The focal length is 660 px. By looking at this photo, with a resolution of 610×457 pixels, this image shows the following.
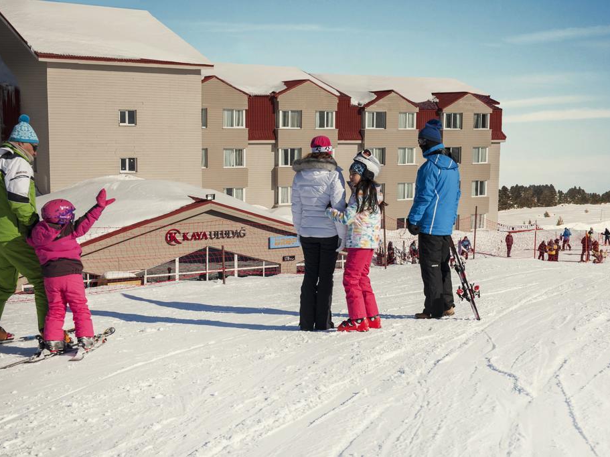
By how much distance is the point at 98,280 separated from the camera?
1711 cm

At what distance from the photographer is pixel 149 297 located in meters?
9.55

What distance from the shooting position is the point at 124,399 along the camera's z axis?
469 centimetres

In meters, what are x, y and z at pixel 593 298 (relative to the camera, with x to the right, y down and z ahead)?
(3.75, 0.91, 8.50)

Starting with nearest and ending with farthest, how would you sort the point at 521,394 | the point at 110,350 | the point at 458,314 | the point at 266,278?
1. the point at 521,394
2. the point at 110,350
3. the point at 458,314
4. the point at 266,278

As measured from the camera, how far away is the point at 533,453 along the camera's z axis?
139 inches

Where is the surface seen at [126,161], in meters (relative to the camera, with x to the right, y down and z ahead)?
(-8.46, -3.18, 31.17)

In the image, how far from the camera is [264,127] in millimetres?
37759

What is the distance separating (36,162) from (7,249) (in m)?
27.1

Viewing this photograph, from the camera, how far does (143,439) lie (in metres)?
3.96

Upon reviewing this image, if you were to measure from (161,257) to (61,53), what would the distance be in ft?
40.2

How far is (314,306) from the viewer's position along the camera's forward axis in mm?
6871

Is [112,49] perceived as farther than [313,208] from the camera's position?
Yes

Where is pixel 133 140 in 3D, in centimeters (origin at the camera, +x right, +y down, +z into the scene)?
(-814, -420, 3115)

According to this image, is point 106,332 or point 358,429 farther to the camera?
point 106,332

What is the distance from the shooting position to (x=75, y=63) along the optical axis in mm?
29240

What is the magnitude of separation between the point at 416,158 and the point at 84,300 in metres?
38.3

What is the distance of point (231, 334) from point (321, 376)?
6.10 feet

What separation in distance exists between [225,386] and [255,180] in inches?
1326

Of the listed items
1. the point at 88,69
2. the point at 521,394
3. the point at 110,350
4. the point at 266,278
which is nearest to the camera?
the point at 521,394

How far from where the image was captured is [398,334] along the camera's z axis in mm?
6399

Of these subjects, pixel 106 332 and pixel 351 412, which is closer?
pixel 351 412

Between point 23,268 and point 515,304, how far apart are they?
5.67 m
